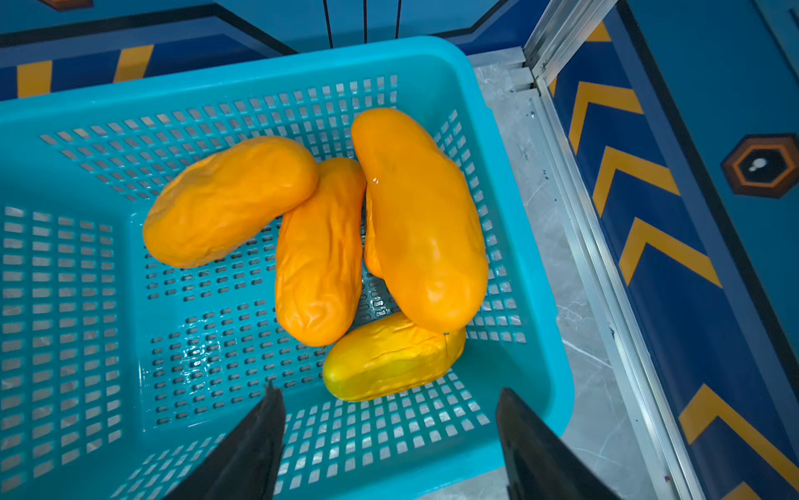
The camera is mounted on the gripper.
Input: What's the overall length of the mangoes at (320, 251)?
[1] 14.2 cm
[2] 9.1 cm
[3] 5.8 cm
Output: [1]
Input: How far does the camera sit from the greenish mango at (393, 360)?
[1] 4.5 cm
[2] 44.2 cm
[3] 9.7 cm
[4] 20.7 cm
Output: [4]
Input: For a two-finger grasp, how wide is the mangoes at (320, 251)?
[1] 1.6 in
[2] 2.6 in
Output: [2]
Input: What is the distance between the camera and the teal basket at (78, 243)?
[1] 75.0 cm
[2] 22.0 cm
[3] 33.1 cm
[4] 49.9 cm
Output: [2]
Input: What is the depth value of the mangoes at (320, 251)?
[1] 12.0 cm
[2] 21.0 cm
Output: [2]
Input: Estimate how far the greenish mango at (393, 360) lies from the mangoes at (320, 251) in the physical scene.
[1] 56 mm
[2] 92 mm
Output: [2]
